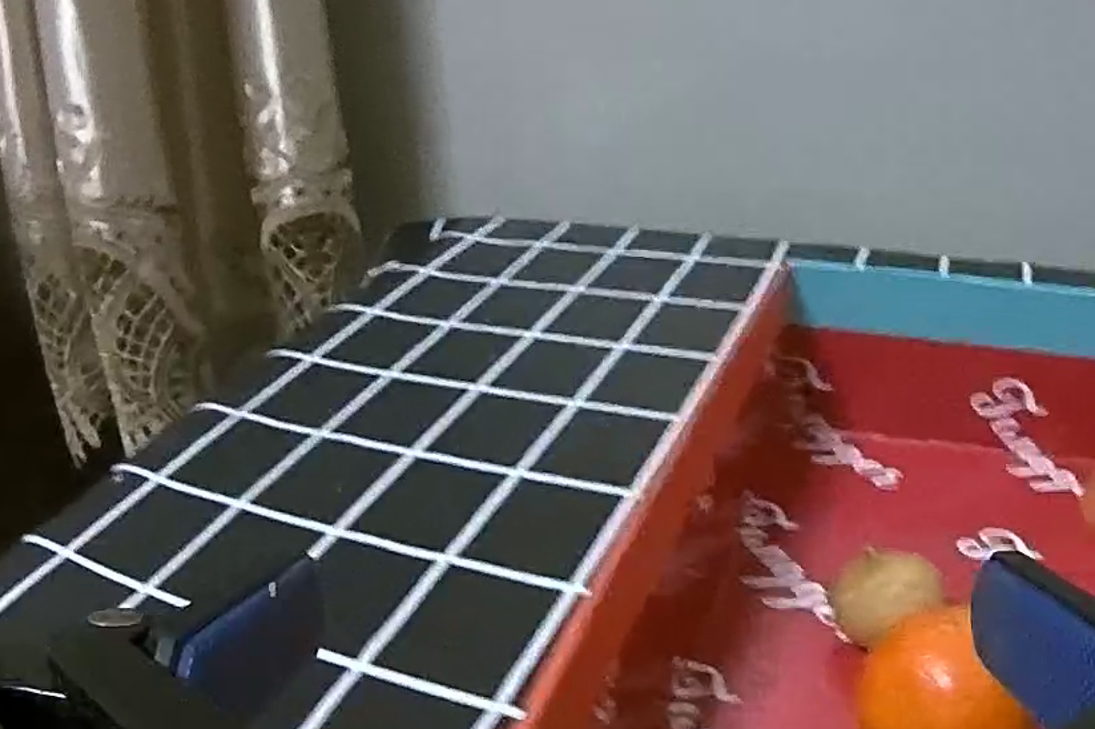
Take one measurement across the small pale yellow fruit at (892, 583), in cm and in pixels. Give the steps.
Actual span ≈ 2.5 cm
Edge pixels: (836, 618), (930, 561)
Apparent span = √((930 - 836)² + (618 - 561)²) = 110 px
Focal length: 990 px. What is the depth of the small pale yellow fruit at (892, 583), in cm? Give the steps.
Depth = focal length × actual span / apparent span = 990 × 2.5 / 110 = 22.5 cm
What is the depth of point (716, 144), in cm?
52.1
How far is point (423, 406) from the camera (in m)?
0.34
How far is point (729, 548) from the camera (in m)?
0.25
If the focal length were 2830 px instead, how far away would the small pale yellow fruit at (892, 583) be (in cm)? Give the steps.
Depth = focal length × actual span / apparent span = 2830 × 2.5 / 110 = 64.3 cm
